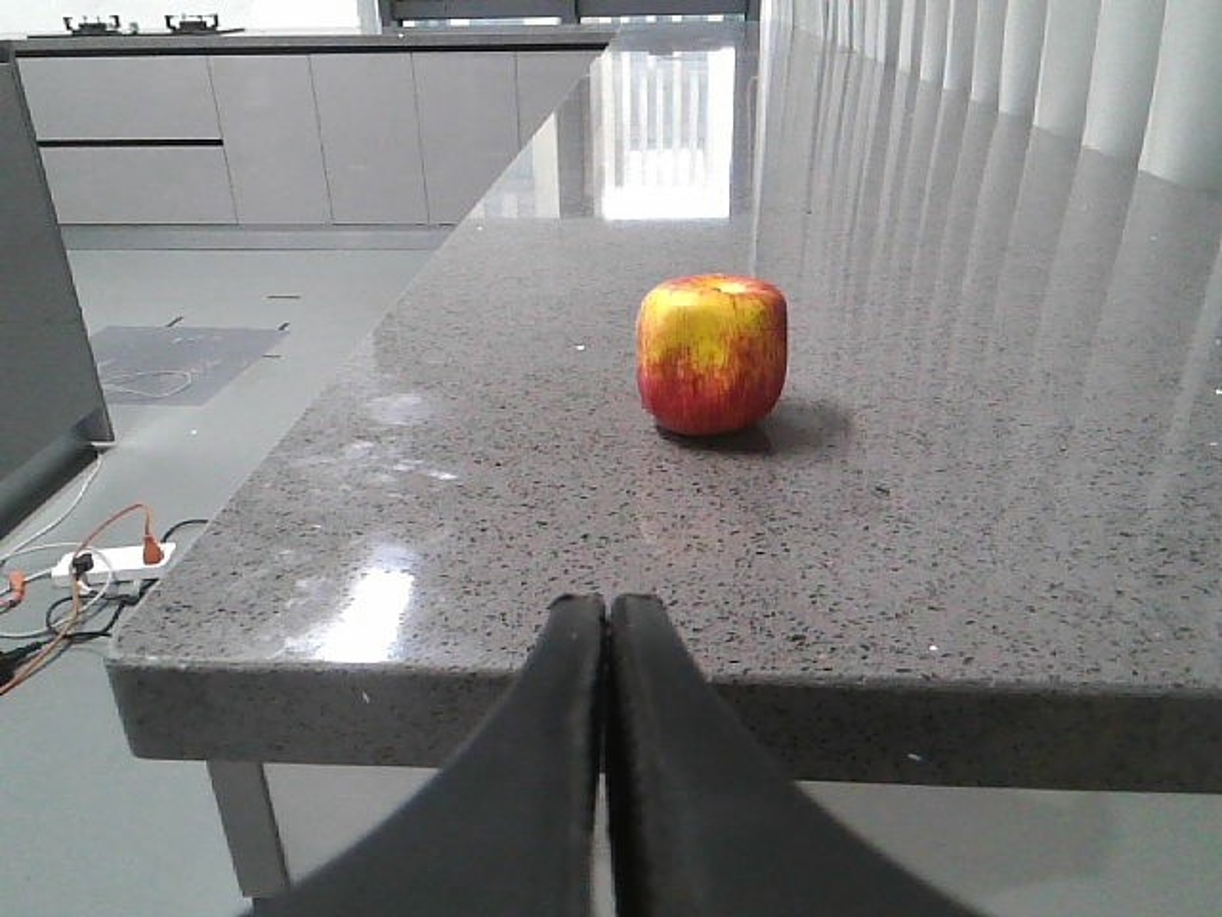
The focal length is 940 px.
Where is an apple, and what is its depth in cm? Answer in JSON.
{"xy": [713, 354], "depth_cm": 39.1}
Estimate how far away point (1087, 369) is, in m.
0.487
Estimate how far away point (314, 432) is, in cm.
43.4
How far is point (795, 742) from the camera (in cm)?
28.0
